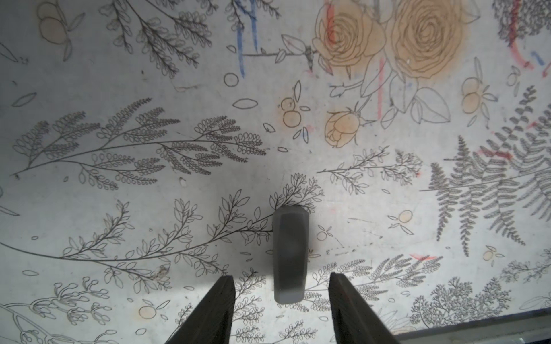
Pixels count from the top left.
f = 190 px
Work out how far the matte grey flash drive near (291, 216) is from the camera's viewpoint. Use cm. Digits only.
10.0
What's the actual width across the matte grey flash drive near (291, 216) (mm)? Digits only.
18
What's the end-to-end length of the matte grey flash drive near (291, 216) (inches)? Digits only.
2.2
